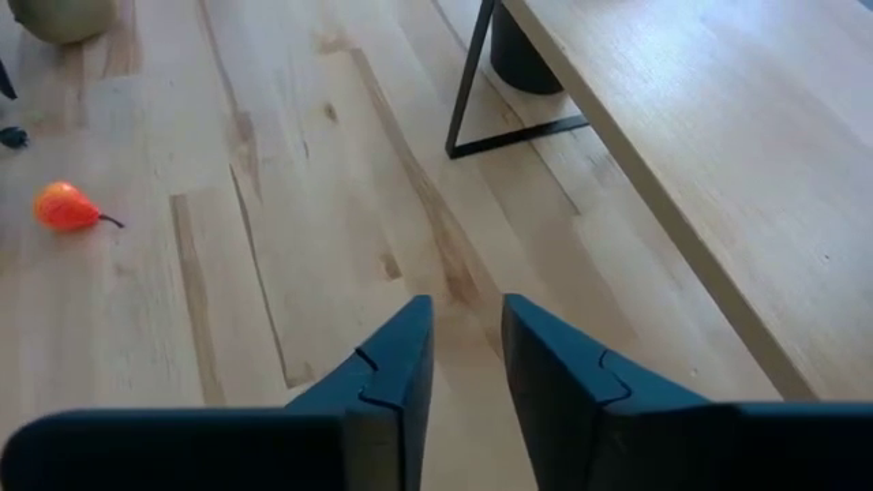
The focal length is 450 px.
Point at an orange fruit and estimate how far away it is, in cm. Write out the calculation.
Position in the image: (66, 209)
Edge pixels: (62, 232), (89, 199)
Size in pixels = √((89 - 62)² + (232 - 199)²) = 43 px
Actual size ≈ 2.6 cm
Distance = focal length × actual size / size in pixels = 450 × 2.6 / 43 = 27.2 cm
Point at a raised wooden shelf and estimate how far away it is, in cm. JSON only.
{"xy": [684, 137], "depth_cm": 17.9}
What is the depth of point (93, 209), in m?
0.28
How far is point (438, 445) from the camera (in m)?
0.25
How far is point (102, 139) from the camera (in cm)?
32.0
